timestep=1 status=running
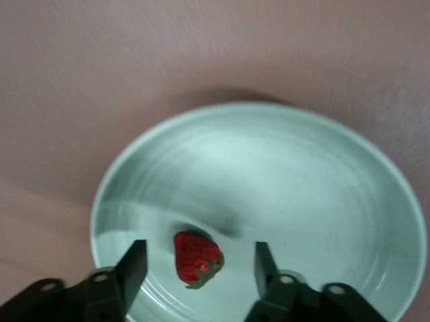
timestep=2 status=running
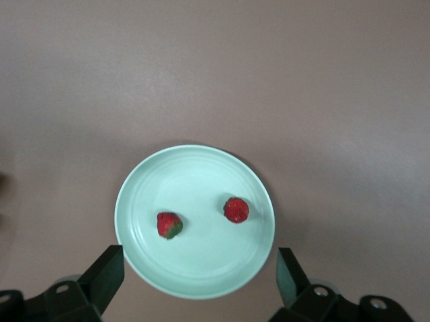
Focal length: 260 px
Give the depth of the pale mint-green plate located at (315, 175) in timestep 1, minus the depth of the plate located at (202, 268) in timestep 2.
-19.2 cm

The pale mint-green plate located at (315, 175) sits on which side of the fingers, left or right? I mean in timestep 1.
right

